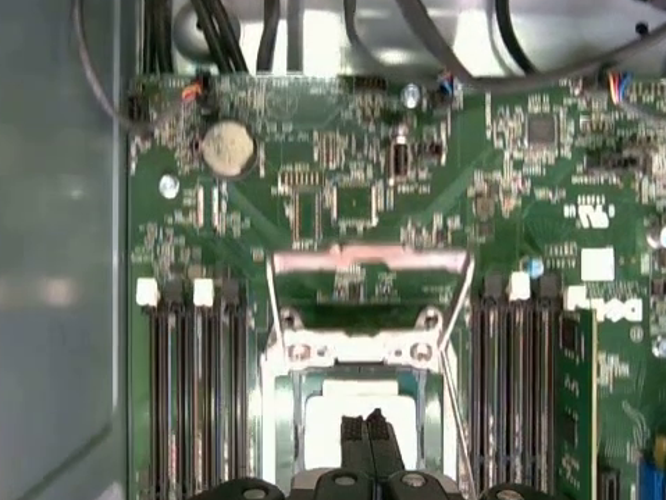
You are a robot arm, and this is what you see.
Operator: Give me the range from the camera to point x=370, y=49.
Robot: 22.8 cm.
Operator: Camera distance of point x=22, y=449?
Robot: 14.4 cm.
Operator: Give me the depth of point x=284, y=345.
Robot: 20.0 cm.
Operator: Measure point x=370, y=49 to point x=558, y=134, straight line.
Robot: 8.3 cm.
